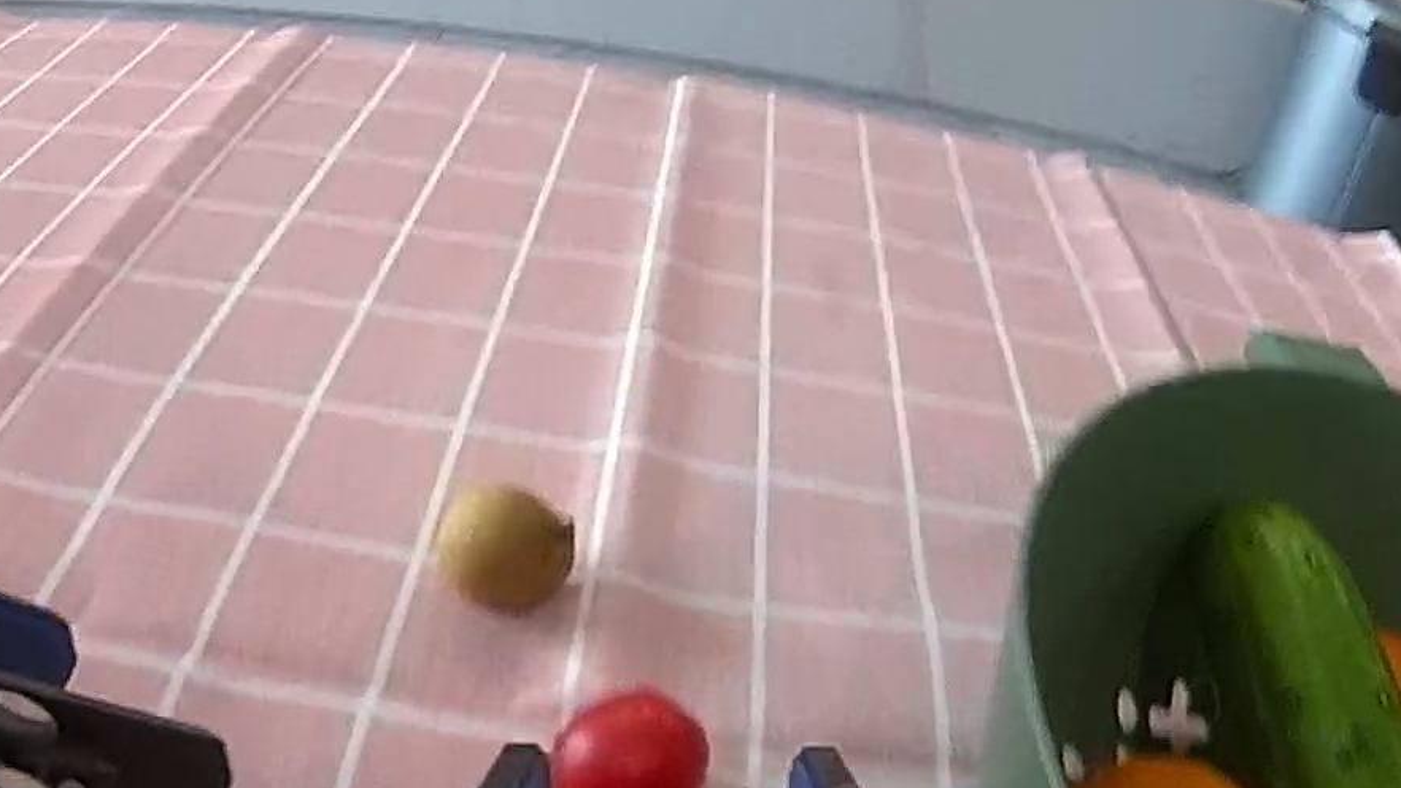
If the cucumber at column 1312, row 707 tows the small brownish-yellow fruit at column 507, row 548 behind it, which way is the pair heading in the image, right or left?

right

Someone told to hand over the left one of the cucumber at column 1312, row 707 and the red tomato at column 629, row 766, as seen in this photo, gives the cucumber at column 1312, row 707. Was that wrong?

yes

